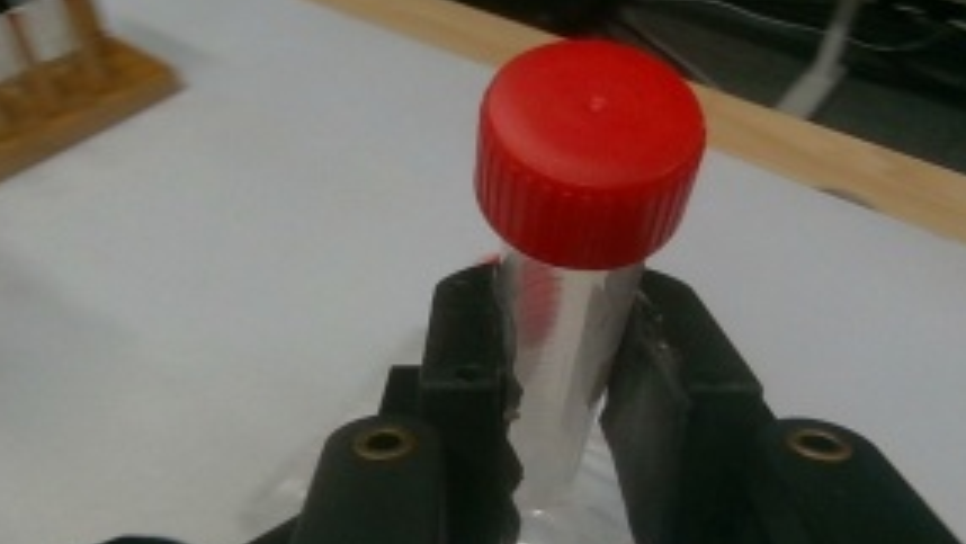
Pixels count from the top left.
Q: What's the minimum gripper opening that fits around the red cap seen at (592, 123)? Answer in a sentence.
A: The width of the red cap seen at (592, 123) is 0.016 m.
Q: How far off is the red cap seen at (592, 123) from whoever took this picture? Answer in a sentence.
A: Along the camera's viewing axis, the red cap seen at (592, 123) is 0.053 m out.
